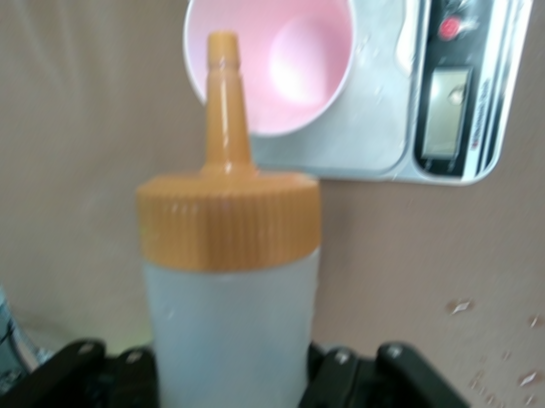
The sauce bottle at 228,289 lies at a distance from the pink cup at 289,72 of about 16.6 centimeters.
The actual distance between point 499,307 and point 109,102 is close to 39.3 centimeters.
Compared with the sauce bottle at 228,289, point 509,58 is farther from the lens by 9.8 centimeters.
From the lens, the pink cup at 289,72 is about 21.5 centimeters away.
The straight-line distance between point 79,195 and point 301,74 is 30.4 centimeters.
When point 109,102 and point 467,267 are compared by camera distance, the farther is point 109,102.
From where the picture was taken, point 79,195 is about 38.0 centimeters away.
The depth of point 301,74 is 21.5 centimeters.
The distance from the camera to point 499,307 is 25.9 centimeters.
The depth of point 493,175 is 23.2 centimeters.
